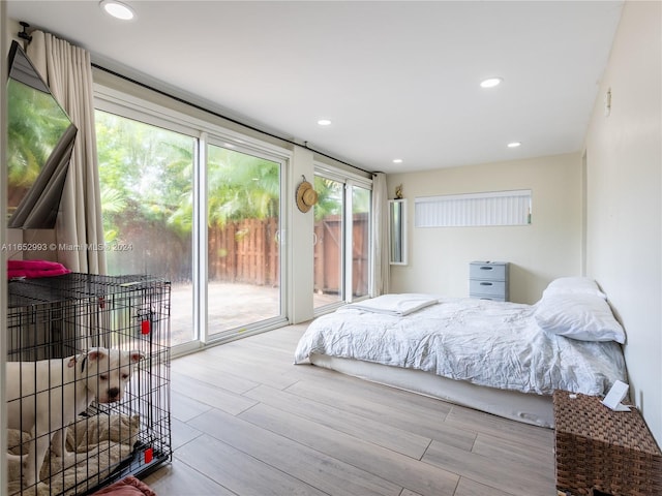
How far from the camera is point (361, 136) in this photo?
4.14 meters

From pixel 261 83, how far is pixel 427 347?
2389mm

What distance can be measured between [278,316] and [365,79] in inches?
112

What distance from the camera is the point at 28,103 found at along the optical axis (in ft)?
5.13

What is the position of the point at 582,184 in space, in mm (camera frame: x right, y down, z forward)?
(3379, -853, 4598)

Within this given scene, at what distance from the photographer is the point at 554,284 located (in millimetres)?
3051

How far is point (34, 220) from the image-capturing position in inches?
73.9

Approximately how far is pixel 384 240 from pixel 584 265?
114 inches

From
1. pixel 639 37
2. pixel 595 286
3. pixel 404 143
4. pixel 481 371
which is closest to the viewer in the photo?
pixel 639 37

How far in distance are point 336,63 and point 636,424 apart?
258cm

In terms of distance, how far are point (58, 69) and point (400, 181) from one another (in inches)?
198

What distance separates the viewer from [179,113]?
9.80 feet

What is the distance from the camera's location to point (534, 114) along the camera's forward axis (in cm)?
333

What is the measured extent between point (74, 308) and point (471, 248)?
5226 mm

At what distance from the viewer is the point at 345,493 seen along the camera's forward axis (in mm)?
1454

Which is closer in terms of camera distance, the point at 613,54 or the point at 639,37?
the point at 639,37

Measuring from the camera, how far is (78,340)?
6.77 ft

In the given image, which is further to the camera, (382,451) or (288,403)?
(288,403)

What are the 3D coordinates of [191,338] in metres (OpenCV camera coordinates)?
(-1.34, 0.87, 3.30)

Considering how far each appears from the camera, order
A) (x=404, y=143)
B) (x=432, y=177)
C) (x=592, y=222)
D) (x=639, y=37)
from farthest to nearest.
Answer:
(x=432, y=177)
(x=404, y=143)
(x=592, y=222)
(x=639, y=37)

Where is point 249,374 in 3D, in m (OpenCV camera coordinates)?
(-0.64, 1.00, 2.71)

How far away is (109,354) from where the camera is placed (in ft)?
4.94

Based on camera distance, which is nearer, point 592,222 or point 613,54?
point 613,54
